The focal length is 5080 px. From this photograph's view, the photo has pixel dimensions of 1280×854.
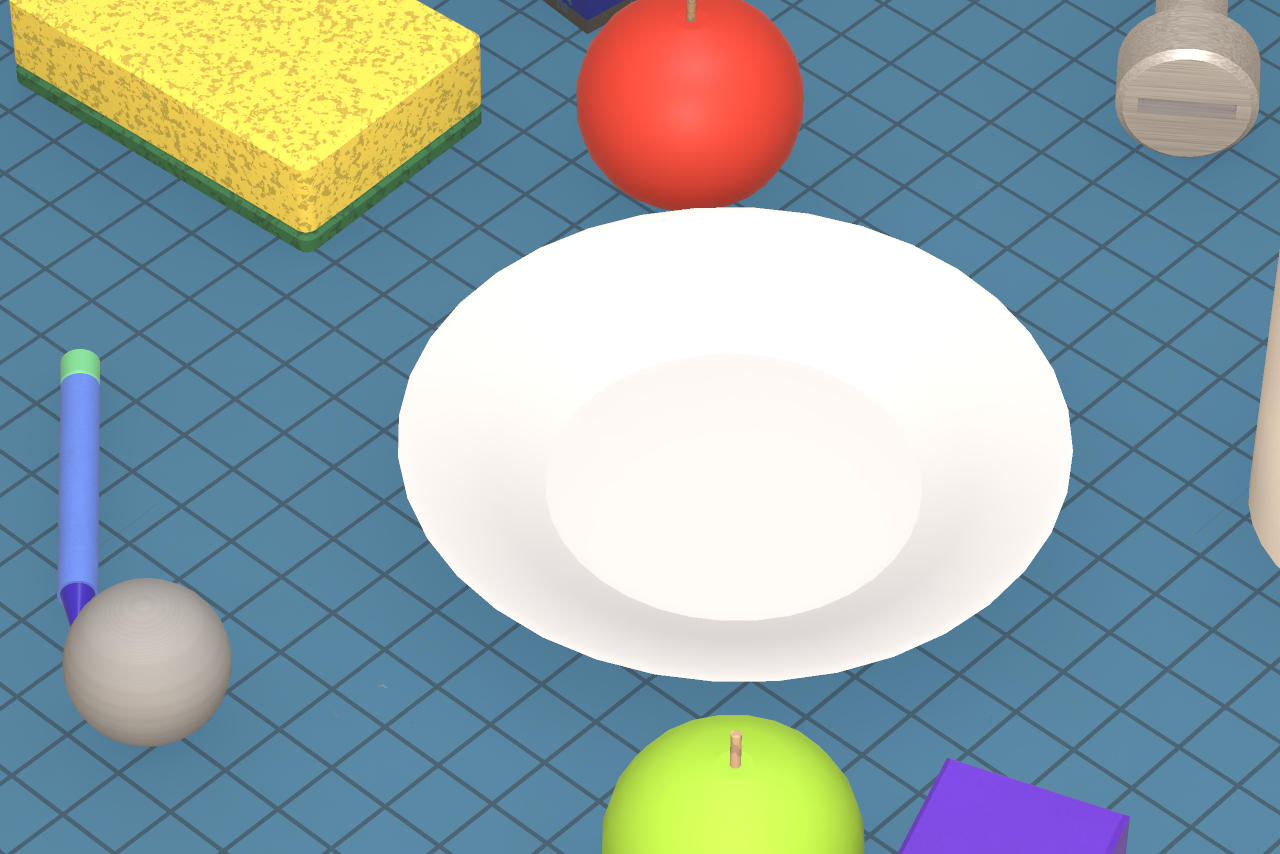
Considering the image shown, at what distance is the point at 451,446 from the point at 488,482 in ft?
0.04

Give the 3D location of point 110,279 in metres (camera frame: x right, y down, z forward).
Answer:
(-0.138, -0.038, 1.322)

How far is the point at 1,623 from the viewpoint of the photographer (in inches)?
48.60

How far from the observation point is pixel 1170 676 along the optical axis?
4.017ft

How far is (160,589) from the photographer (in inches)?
46.84

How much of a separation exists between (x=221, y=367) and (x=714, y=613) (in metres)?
0.15

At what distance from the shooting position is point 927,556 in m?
1.24

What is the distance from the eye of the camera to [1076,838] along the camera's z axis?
44.78 inches

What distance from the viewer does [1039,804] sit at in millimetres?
1144

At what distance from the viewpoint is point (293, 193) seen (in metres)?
1.32

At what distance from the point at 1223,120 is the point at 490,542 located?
246 millimetres

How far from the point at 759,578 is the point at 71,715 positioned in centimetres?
17.0

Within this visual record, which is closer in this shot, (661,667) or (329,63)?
(661,667)

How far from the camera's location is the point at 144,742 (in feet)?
3.91

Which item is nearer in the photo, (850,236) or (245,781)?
(245,781)

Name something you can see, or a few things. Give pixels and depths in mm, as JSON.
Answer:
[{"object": "ball", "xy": [147, 662], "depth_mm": 1178}]

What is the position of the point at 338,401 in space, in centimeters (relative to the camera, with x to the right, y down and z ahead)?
(-7.7, -0.6, 129.0)
